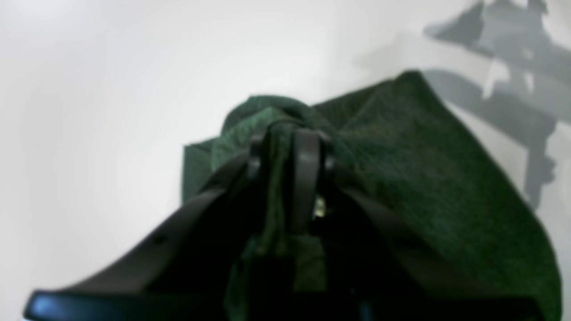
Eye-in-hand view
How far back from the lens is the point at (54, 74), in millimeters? 148 millimeters, roughly.
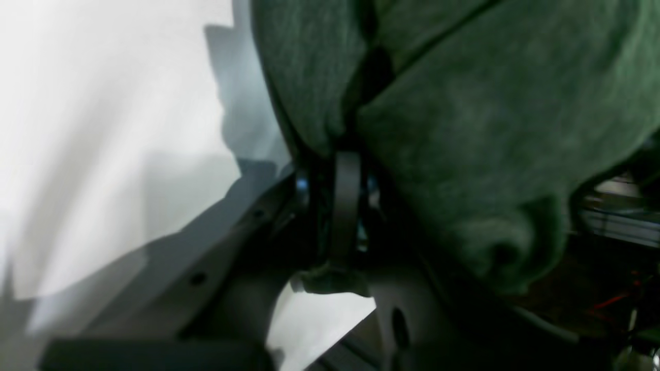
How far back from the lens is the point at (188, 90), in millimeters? 84 millimeters, roughly.
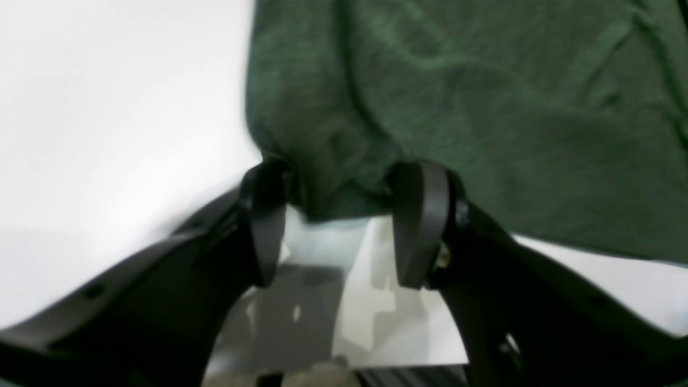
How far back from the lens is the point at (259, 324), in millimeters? 130 millimeters, roughly.
